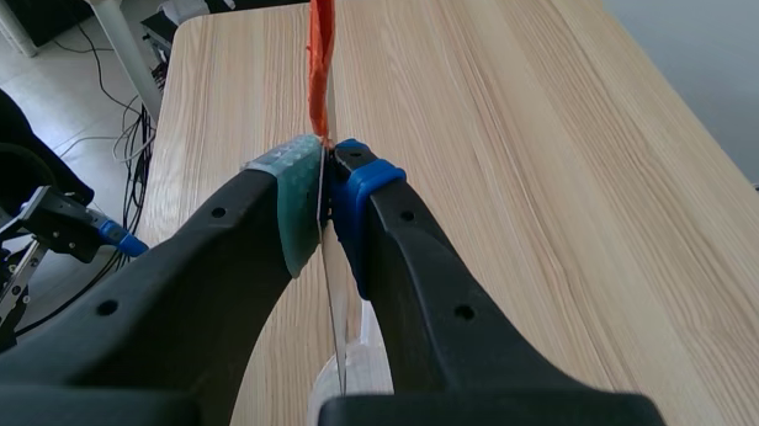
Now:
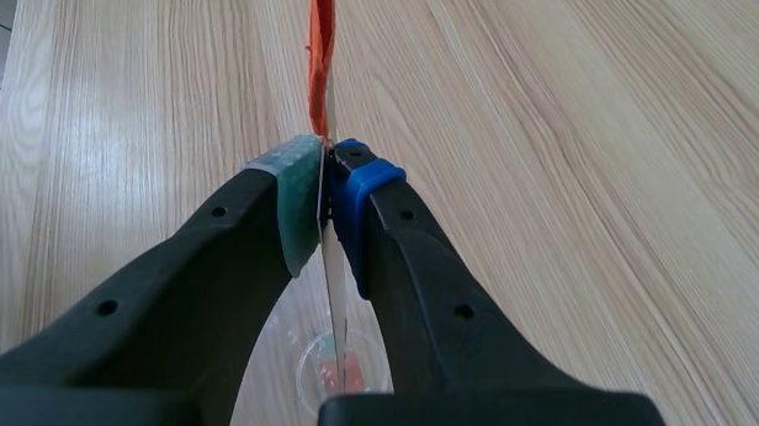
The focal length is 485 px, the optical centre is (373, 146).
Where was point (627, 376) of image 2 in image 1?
out of view
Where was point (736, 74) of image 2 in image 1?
[715, 236]
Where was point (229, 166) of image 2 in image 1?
[314, 268]
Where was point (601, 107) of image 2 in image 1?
[603, 253]
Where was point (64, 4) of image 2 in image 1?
[194, 117]
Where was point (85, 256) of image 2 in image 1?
hidden
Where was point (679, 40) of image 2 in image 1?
[672, 201]
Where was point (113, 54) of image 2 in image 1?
[230, 164]
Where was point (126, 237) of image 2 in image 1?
hidden
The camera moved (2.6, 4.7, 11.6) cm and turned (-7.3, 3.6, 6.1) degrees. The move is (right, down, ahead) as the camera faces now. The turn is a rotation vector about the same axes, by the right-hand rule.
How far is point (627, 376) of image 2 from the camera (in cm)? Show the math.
Match in image 1: out of view, so can't triangulate
Estimated depth: about 25.1 cm
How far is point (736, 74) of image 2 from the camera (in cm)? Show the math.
Match in image 1: (715, 236)
Lens distortion: small
Corrected for the turn = (715, 236) rotated by (7.3, -3.6, -6.1) degrees = (672, 138)
Disparity in x = 672 - 736 = -64 px
Pixels from centre = 672 - 373 = 299 px
Depth = (focal length * move right - pixels from centre * move ahead) / disparity = (485 * 2.6 - 299 * 11.6) / (-64) = (1261 - 3468.4) / (-64) = -2207.4 / (-64) = 34.5 cm
